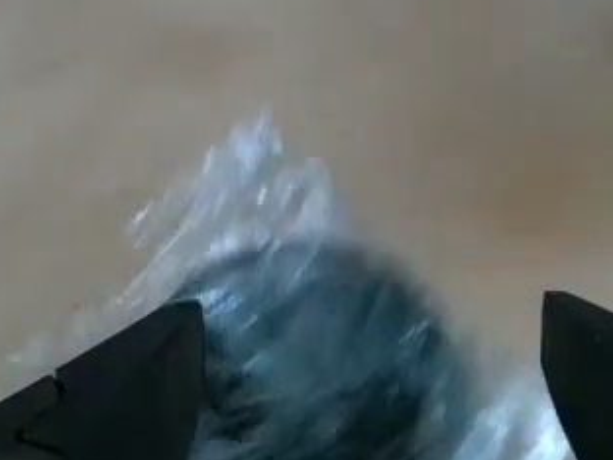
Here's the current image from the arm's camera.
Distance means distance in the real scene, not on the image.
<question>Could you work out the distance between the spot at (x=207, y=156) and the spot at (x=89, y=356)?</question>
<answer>about 6.9 cm</answer>
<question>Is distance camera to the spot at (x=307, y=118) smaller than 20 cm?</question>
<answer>yes</answer>
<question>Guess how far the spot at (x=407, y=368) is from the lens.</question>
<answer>about 13.8 cm</answer>
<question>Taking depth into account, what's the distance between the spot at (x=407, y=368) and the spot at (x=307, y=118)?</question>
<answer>about 6.2 cm</answer>
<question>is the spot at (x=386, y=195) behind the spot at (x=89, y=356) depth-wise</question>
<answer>yes</answer>
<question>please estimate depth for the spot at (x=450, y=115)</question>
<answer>about 16.3 cm</answer>
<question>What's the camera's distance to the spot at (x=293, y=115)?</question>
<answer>about 15.1 cm</answer>
